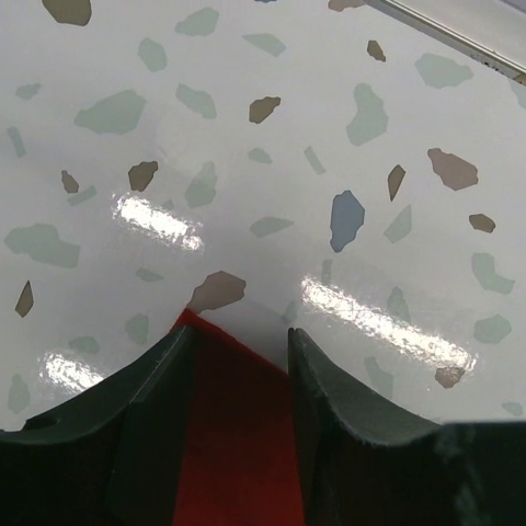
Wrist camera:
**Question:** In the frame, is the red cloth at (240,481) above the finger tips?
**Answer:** No.

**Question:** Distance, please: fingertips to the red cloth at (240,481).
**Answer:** I estimate 56mm.

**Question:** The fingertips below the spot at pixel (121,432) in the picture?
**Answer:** No.

